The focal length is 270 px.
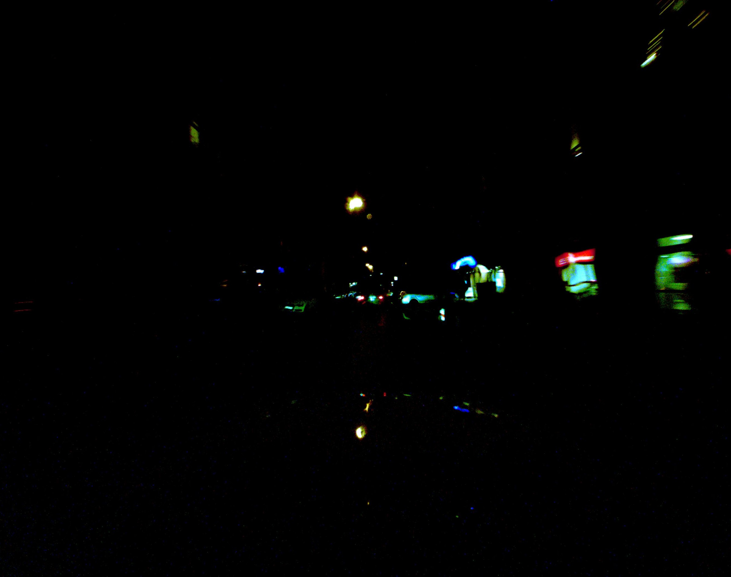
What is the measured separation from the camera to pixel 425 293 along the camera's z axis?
853 inches

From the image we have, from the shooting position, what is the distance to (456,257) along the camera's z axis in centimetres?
4184

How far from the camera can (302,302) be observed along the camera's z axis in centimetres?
1786

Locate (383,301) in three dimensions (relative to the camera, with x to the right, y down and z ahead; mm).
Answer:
(973, 1088, 21026)

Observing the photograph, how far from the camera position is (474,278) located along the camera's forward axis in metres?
26.8

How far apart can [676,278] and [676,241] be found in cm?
136

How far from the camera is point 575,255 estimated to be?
47.6 feet

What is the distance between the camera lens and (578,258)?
46.9ft

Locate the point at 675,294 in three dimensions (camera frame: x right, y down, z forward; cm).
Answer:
(1164, 28, 1046)

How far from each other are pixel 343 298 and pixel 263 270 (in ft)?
67.4

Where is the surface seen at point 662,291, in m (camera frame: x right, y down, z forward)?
(10.87, 0.18, 10.20)

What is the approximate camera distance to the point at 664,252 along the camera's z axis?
10.1 m

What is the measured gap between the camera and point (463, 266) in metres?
32.7

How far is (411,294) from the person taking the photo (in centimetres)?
2172
